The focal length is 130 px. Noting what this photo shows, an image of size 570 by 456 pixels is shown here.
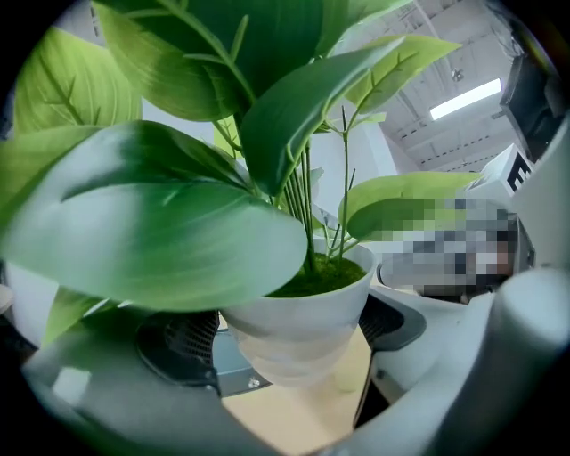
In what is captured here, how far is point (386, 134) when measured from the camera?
1608 millimetres

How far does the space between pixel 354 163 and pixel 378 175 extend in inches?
10.79

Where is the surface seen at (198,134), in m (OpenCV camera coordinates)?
(-0.494, -0.520, 0.599)

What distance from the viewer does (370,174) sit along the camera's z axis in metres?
1.094

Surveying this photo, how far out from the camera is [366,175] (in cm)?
112.3

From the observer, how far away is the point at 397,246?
1.047m

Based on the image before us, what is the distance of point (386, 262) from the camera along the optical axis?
1.011m

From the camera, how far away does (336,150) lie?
1101 millimetres

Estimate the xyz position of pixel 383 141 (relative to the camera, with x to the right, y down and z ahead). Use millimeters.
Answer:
(1183, -1023, 1259)

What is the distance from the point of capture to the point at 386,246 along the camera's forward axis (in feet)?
3.348

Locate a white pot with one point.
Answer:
(303, 325)

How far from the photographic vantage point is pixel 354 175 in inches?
47.93

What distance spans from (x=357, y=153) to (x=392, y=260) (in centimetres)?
107.7

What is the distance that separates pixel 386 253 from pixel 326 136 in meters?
1.166
